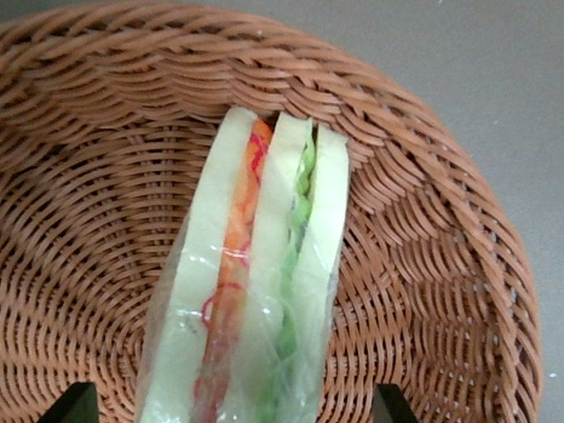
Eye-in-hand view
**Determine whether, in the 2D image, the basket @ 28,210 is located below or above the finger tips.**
Above.

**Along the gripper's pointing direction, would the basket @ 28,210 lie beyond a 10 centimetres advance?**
No.

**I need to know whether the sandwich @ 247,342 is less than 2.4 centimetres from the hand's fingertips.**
No.

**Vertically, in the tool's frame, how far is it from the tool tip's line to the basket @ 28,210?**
Up: 5.8 centimetres.

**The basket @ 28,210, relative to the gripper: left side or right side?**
Left.

